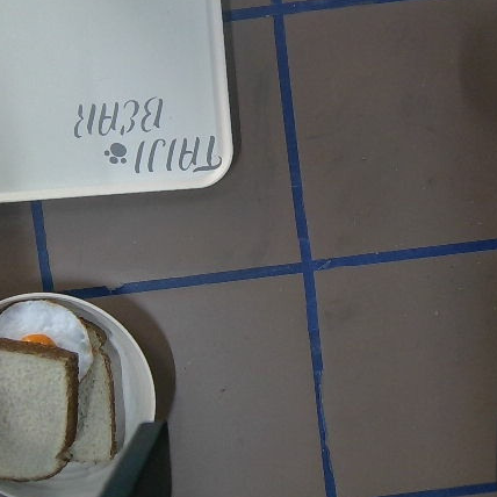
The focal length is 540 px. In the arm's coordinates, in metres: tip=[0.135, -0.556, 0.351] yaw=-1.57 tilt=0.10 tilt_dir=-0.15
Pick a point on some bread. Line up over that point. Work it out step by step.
Bread: at (17, 386)
Spot straight below the gripper: (299, 293)
Error right in the image ≈ -0.250 m
Error up in the image ≈ -0.072 m
Image right, in the arm's axes = (cos(yaw), sin(yaw)) = (cos(-1.57), sin(-1.57)) = (0.001, -1.000)
Image up, in the arm's axes = (-sin(yaw), cos(yaw)) = (1.000, 0.001)
Move = error right * image right + error up * image up = -0.250 * (0.001, -1.000) + (-0.072) * (1.000, 0.001) = (-0.072, 0.250) m
Goal = tip + move = (0.135, -0.556) + (-0.072, 0.250) = (0.063, -0.306) m
Distance to move = sqrt((-0.072)^2 + 0.250^2) = 0.260 m
Lined up already (within 0.02 m)? 0.260 >= 0.02, so no
